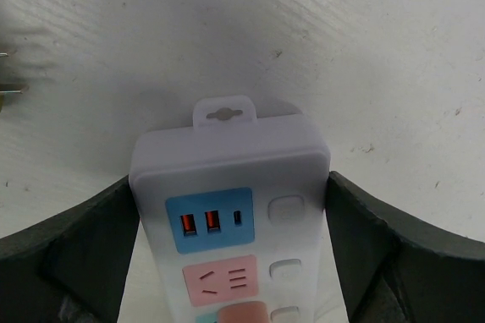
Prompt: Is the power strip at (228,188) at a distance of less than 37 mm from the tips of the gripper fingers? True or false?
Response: true

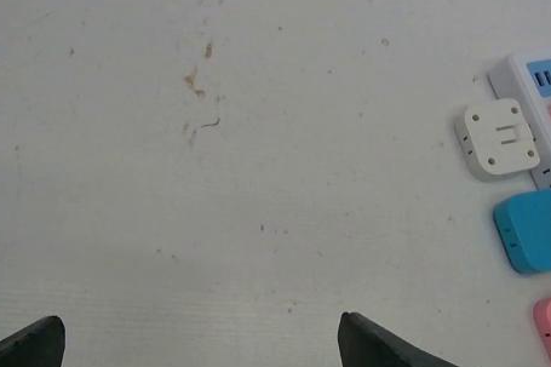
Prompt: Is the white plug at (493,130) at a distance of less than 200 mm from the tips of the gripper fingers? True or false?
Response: false

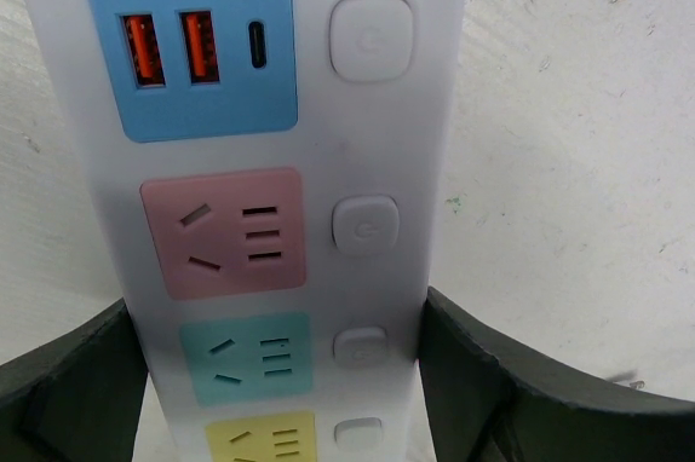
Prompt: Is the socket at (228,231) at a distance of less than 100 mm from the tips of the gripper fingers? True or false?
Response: true

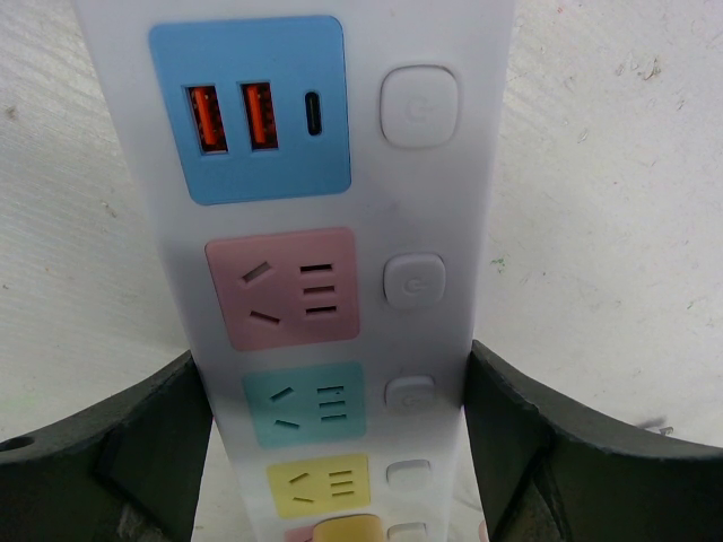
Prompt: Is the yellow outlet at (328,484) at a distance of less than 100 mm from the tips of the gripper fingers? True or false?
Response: true

